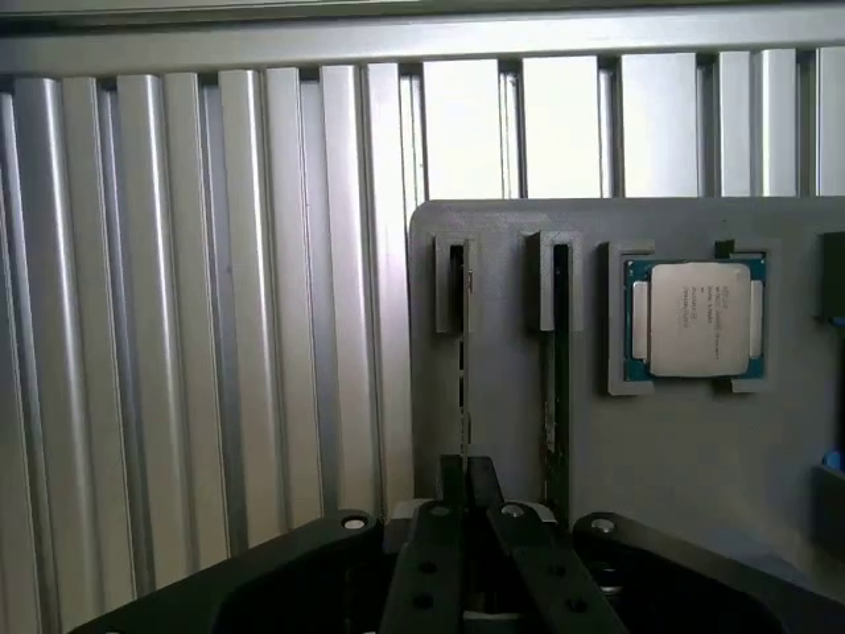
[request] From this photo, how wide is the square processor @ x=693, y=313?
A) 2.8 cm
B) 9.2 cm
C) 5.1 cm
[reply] C
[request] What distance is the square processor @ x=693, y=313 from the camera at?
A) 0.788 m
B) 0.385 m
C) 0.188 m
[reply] C
